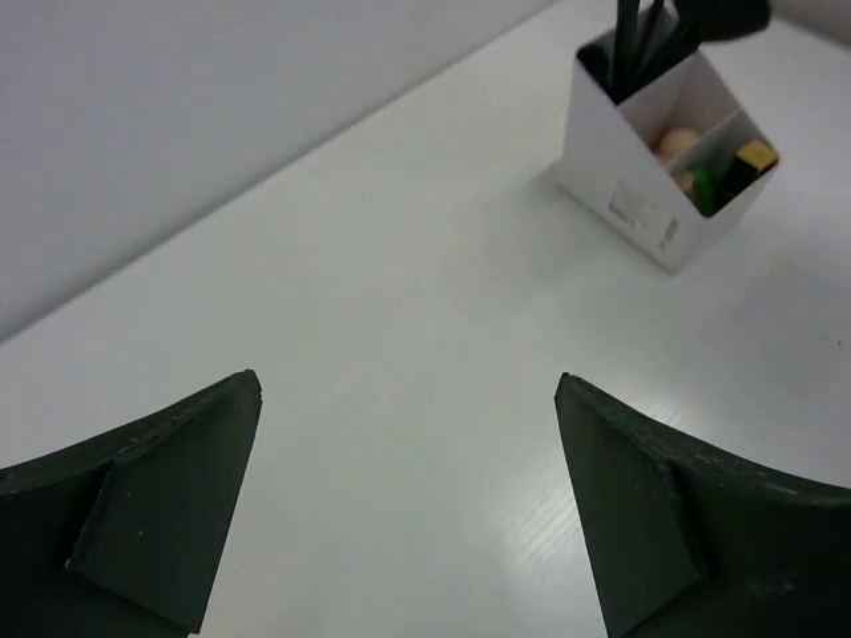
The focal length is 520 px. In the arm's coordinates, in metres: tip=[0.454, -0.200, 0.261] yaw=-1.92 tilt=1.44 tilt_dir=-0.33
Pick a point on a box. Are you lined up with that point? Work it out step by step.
Box: pixel (609, 169)
Going straight down, the gripper lands at: (466, 537)
Gap right in the picture ≈ 0.134 m
Gap up in the picture ≈ 0.265 m
Picture right, in the arm's axes = (cos(yaw), sin(yaw)) = (cos(-1.92), sin(-1.92)) = (-0.342, -0.940)
Picture up, in the arm's axes = (-sin(yaw), cos(yaw)) = (0.940, -0.342)
Move = gap right × picture right + gap up × picture up = 0.134 × (-0.342, -0.940) + 0.265 × (0.940, -0.342) = (0.203, -0.217) m
Target = tip + move = (0.454, -0.200) + (0.203, -0.217) = (0.657, -0.417) m
Length of the move = √(0.203² + (-0.217)²) = 0.297 m
Lined up (within 0.02 m)? 0.297 ≥ 0.02, so no
